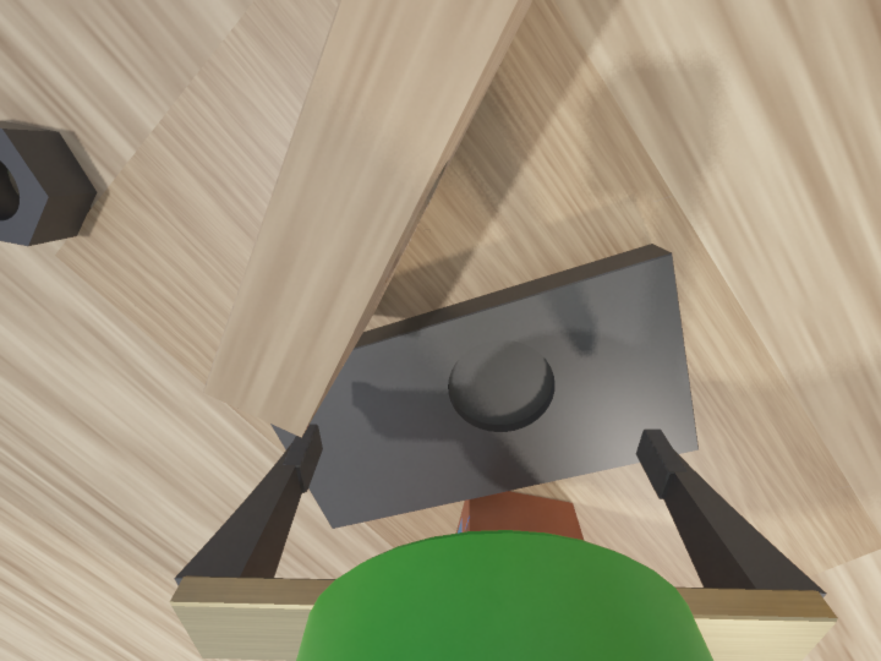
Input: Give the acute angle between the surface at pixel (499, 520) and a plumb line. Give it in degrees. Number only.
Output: 0
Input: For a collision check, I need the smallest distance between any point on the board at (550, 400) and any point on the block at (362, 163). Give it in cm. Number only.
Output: 0.6
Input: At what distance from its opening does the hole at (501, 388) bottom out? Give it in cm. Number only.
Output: 0.5
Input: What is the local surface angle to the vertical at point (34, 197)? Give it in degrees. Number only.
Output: 90
